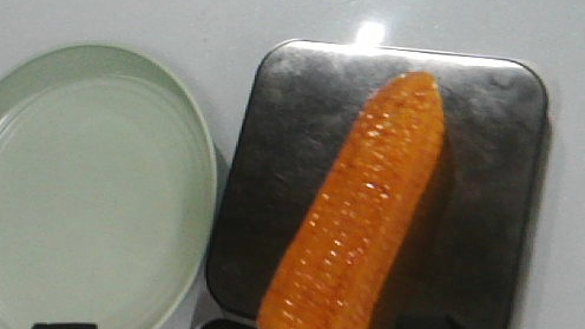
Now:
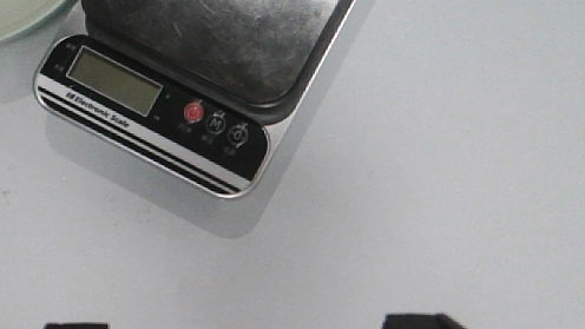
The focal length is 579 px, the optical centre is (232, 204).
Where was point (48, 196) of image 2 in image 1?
out of view
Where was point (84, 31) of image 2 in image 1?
[218, 312]
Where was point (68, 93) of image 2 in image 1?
out of view
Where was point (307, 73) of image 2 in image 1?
[517, 321]
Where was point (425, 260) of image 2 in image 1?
out of view
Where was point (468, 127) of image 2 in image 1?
out of view
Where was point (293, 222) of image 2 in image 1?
out of view
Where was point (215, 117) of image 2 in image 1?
out of view
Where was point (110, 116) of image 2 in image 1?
out of view
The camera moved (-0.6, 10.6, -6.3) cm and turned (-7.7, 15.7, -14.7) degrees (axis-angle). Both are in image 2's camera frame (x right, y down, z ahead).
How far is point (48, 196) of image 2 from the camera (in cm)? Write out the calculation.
Match in image 1: out of view, so can't triangulate
Depth by eye ~ 35.7 cm
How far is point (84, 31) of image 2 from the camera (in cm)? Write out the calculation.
Match in image 1: (218, 312)
Lens distortion: small
Corrected for the turn = (218, 312) rotated by (7.7, -15.7, 14.7) degrees = (39, 209)
Parallax in y = 209 - 31 = 178 px
Pixels from centre = 209 - 204 = 5 px
Depth = (focal length * move down - pixels from centre * move ahead) / parallax = (579 * 10.6 - 5 * (-6.3)) / 178 = (6137.4 - (-31.5)) / 178 = 6168.9 / 178 = 34.7 cm
